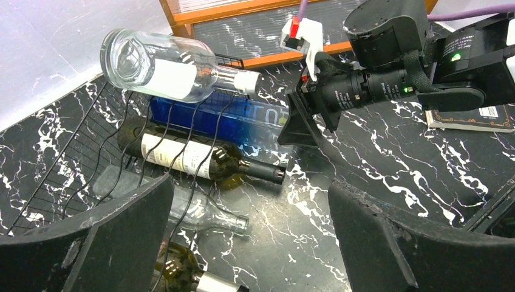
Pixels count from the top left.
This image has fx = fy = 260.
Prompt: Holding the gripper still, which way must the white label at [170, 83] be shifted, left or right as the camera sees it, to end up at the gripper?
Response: Right

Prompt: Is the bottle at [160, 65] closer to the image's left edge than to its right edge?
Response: Yes

